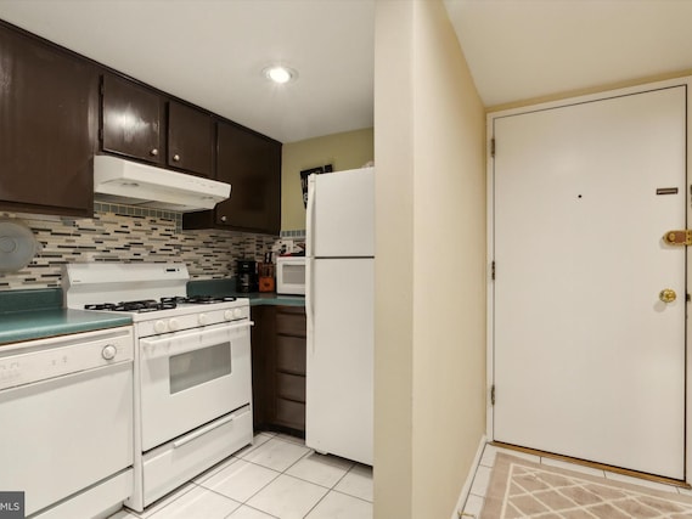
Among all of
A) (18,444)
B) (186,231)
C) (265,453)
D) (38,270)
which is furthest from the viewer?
(186,231)

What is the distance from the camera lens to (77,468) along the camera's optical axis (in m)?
1.50

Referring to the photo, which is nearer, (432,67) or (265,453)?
(432,67)

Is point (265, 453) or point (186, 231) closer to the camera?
point (265, 453)

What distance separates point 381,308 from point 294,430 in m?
1.75

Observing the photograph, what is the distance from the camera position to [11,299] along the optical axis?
1776 mm

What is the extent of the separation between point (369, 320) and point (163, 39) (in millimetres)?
1724

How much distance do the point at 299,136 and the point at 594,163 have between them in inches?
82.1

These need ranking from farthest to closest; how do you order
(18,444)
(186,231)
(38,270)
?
1. (186,231)
2. (38,270)
3. (18,444)

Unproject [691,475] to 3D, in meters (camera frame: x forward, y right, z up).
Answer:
(2.05, 1.82, -1.14)

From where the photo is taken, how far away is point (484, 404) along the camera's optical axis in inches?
97.8

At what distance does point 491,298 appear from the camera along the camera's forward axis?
2.51m

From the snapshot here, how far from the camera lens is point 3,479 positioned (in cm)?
129

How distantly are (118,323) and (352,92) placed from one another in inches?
72.5

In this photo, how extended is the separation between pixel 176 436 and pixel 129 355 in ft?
1.76

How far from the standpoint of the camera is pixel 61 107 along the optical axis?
1.73m

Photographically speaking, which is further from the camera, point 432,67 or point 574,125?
point 574,125

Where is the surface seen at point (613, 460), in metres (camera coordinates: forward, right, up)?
(2.21, 1.53, -1.15)

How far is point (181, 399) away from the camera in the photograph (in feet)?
6.31

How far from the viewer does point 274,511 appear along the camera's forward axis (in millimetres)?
1740

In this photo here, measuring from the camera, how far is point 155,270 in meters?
2.42

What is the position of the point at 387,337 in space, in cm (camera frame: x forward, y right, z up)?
(120, 13, -25)

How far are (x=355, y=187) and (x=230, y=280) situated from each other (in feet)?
5.04
